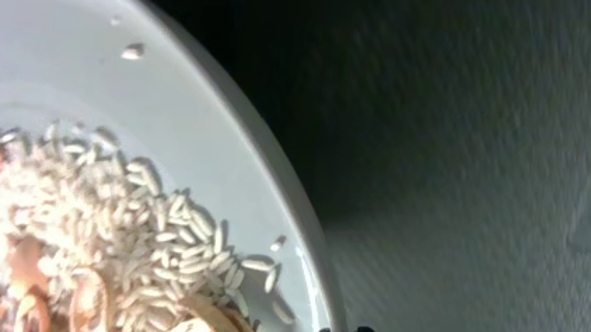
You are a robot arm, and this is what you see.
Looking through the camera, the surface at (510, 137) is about 144 mm away.
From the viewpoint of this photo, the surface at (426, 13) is 139 mm away.
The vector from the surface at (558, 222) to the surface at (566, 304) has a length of 35 mm.
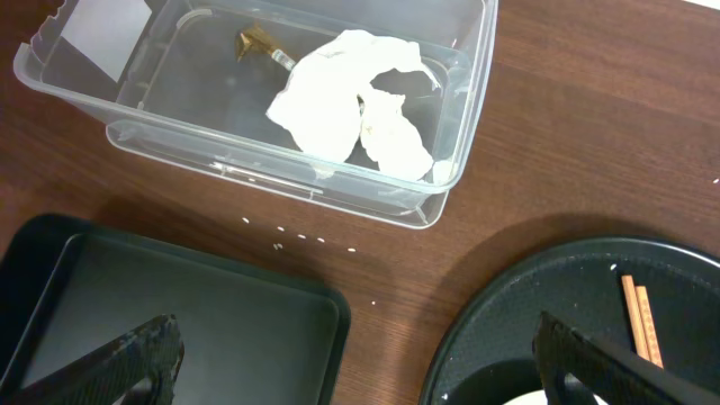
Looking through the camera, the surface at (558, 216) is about 341 mm away.
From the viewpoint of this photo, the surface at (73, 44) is 288 mm away.
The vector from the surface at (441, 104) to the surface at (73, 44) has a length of 320 mm.
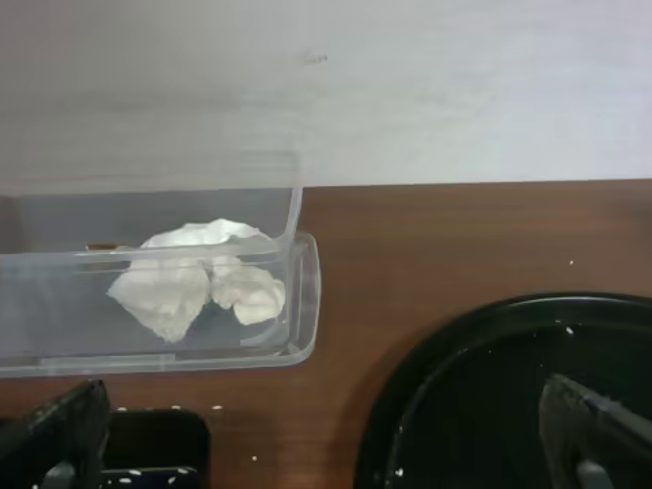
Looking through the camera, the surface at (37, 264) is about 285 mm away.
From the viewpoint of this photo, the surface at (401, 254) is 464 mm away.
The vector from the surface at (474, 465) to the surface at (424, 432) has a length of 34 mm.
